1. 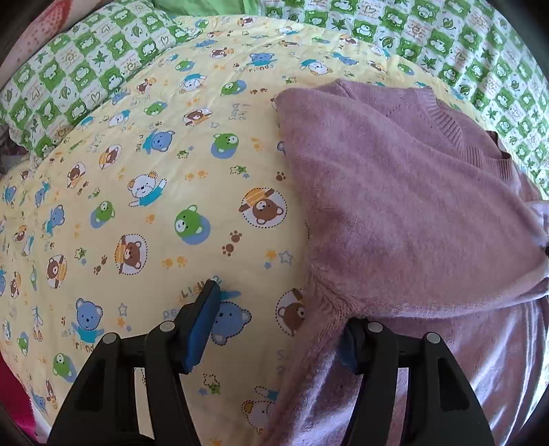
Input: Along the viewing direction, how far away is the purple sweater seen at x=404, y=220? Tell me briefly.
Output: Close to 118 mm.
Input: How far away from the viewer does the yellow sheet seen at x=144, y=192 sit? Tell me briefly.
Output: Estimated at 148 mm.
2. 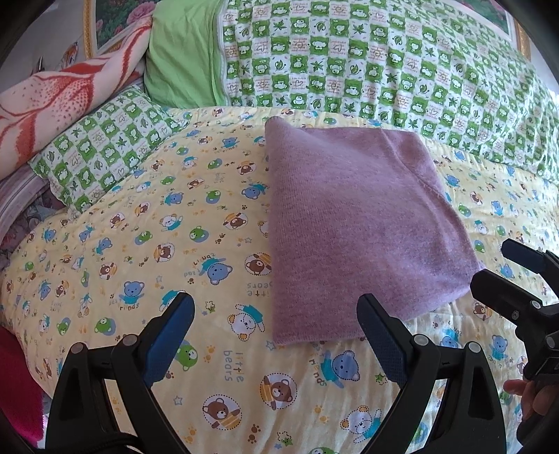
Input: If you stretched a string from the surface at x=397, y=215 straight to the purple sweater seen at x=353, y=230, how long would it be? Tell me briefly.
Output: Approximately 58 mm.
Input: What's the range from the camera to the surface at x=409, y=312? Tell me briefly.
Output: 160 mm.
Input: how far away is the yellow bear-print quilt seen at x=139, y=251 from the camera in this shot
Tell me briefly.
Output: I'd say 256 mm.
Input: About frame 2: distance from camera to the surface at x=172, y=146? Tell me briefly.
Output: Its depth is about 415 mm.
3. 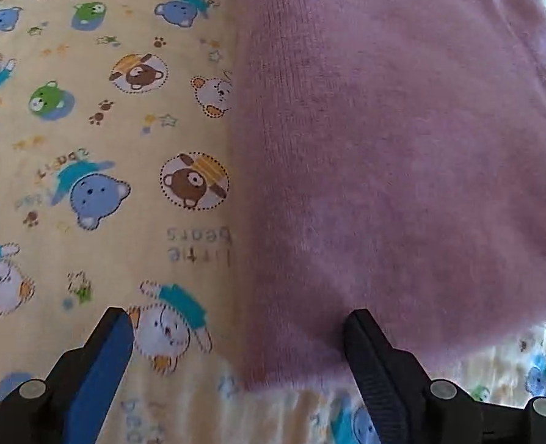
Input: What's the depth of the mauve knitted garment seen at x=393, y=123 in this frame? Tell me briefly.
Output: Roughly 135 mm from the viewpoint.
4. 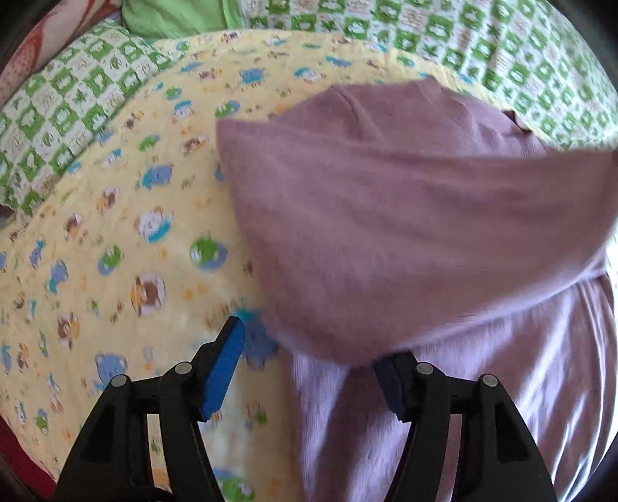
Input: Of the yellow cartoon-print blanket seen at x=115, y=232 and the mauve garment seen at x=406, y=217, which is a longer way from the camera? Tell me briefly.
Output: That would be the yellow cartoon-print blanket.
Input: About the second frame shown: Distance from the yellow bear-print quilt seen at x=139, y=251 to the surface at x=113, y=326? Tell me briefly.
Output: My estimate is 112 mm.
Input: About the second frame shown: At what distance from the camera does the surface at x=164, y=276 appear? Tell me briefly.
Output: Somewhere near 231 mm.
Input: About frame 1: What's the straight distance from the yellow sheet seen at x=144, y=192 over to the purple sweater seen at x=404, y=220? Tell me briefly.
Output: 193 mm or so.
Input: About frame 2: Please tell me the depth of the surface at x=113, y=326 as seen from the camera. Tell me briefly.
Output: Close to 178 mm.
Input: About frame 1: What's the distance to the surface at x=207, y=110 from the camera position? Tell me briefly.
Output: Somewhere near 182 mm.
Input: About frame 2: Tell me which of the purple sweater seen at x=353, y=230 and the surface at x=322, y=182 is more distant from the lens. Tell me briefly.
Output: It would be the surface at x=322, y=182.
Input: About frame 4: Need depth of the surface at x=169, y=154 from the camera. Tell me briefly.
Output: About 185 mm from the camera.
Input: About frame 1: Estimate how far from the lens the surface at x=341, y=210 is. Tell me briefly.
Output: 118 mm or so.
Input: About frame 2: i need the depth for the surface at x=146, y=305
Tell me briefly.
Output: Estimated at 203 mm.
